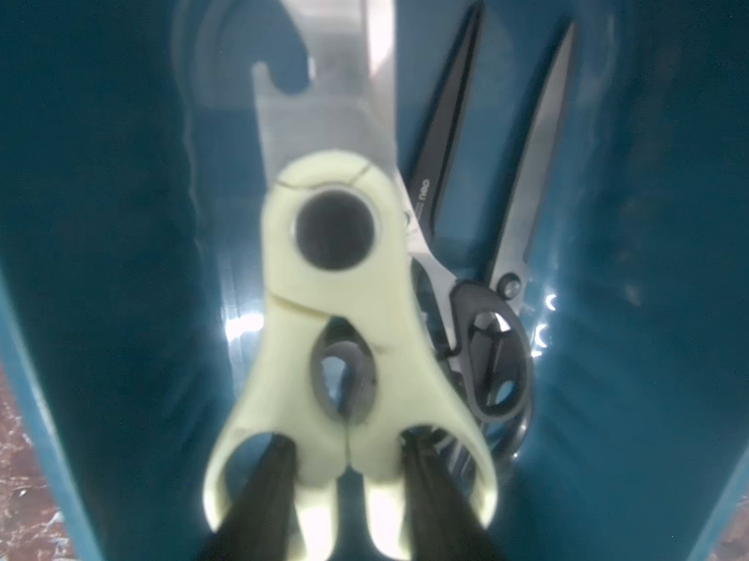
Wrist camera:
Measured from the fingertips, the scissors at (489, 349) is 6.6 cm away.
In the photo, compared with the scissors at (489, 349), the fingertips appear lower.
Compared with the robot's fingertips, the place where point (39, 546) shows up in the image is lower.
